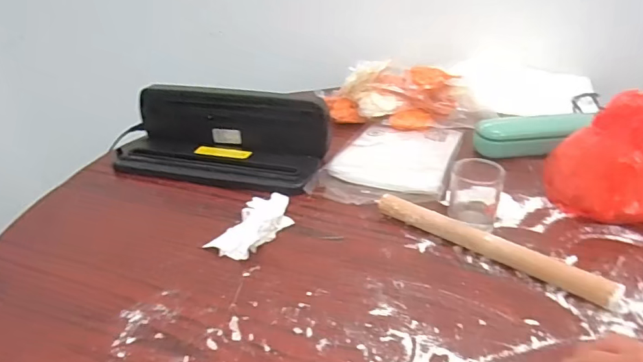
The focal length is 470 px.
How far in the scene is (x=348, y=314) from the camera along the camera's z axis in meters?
0.485

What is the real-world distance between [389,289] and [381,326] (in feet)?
0.185

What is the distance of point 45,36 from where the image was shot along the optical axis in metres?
1.268

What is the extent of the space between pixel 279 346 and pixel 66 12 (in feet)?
3.921

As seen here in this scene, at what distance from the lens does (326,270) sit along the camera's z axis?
54.7 cm

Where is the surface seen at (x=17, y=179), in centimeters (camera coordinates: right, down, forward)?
(-83.9, -0.5, 133.1)

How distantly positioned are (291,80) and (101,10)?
2.367 ft

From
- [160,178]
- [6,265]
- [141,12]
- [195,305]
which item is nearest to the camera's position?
[195,305]

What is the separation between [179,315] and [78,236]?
0.682 ft

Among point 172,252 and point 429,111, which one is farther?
point 429,111

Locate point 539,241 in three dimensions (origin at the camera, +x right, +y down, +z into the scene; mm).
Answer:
(278, 76, 583)

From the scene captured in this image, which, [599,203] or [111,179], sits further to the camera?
[111,179]

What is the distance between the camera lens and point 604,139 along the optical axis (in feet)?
1.932

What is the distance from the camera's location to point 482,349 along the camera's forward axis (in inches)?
17.26

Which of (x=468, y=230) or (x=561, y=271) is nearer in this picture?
(x=561, y=271)

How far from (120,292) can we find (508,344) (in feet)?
1.342

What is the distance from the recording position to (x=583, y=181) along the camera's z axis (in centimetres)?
61.5

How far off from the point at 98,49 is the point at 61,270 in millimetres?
1021

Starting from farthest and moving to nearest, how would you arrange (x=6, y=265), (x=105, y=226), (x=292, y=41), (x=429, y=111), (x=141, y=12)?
(x=292, y=41) > (x=141, y=12) > (x=429, y=111) > (x=105, y=226) > (x=6, y=265)

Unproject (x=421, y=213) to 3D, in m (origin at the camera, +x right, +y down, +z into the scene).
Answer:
(0.131, 0.041, 0.599)

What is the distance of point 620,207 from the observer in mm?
588

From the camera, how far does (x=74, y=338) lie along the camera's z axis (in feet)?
1.528

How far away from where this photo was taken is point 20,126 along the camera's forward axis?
1229 mm
